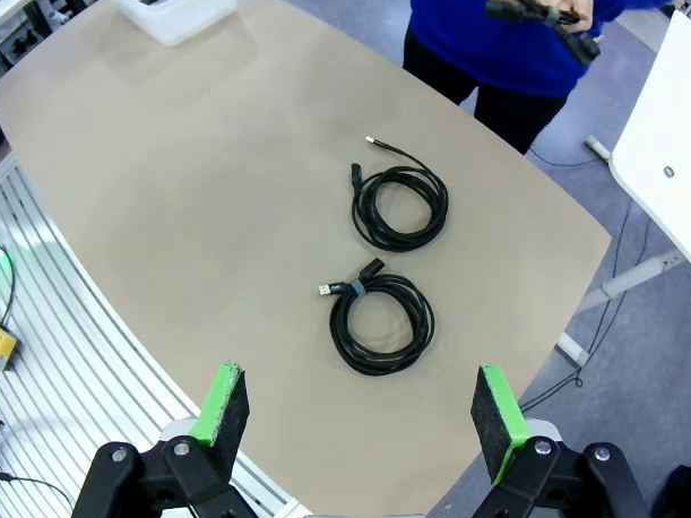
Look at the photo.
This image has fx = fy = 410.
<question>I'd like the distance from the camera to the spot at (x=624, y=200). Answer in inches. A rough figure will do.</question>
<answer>66in.</answer>
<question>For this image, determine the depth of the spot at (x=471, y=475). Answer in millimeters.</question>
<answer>1281mm.</answer>
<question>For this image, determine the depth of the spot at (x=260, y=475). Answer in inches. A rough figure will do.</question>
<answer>22in.</answer>
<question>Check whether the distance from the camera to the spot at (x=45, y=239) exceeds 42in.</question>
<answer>No.</answer>
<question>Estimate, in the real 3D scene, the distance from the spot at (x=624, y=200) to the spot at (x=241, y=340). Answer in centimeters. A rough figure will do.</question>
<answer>196cm.</answer>
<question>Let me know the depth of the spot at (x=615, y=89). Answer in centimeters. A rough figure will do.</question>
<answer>195cm.</answer>
